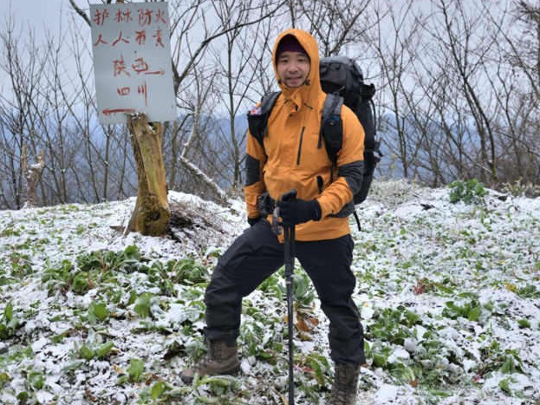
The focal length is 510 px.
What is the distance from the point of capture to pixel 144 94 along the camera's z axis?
188 inches

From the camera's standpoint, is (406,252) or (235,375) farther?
(406,252)

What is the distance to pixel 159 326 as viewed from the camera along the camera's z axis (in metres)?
3.68

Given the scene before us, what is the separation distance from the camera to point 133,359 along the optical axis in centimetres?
332

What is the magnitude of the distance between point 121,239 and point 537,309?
3990mm

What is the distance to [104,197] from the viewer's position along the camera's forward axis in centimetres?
1586

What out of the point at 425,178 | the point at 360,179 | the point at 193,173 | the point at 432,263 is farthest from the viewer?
the point at 425,178

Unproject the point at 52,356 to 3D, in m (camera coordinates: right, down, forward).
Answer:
(-1.45, 1.03, 3.38)

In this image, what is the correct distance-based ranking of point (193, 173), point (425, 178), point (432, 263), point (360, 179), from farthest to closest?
point (425, 178) > point (193, 173) > point (432, 263) > point (360, 179)

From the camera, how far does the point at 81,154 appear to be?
1544 cm

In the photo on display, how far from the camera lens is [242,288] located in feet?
10.1

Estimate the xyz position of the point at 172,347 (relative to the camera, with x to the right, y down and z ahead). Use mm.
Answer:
(-673, 987, 3498)

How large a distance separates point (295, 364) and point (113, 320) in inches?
53.8

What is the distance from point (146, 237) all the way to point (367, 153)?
3036mm

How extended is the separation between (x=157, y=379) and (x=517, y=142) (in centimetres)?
1453

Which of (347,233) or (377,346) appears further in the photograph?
(377,346)

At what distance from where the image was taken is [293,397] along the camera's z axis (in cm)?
289

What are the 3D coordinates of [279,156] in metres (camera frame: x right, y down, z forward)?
(0.05, -0.26, 2.84)

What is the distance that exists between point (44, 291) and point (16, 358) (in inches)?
35.0

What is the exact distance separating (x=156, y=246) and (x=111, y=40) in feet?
6.62

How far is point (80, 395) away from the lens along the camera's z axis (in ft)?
10.2

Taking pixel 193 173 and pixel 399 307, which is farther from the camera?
pixel 193 173

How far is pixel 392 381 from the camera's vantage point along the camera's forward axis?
3.59 metres
